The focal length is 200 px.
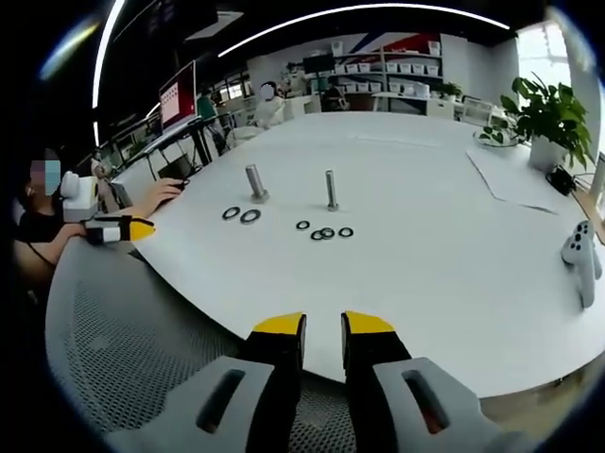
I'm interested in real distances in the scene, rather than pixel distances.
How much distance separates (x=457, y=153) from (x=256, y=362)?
1.974ft

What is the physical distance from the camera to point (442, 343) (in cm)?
12.2

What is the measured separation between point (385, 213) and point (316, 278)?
0.138 m

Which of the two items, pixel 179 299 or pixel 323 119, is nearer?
pixel 179 299

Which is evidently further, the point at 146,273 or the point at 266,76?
the point at 266,76

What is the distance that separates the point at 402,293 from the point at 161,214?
1.770 feet

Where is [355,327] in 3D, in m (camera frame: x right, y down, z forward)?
(0.021, 0.052, 0.090)

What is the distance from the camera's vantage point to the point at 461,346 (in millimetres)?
113

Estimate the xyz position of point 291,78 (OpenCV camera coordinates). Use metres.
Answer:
(-0.535, -3.510, 3.797)

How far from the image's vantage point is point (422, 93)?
2.125m

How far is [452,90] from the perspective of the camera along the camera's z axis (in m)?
1.863

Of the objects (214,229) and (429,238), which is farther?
(214,229)

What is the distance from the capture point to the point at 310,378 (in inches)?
4.95

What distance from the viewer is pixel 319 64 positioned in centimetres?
283.2

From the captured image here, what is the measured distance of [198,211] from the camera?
369mm

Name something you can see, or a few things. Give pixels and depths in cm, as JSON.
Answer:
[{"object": "thin stud", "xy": [332, 190], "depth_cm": 27.7}, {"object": "washers", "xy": [326, 232], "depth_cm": 26.0}]

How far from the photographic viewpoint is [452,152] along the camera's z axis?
0.425 metres

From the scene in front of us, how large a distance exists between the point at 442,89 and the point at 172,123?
130.08 inches
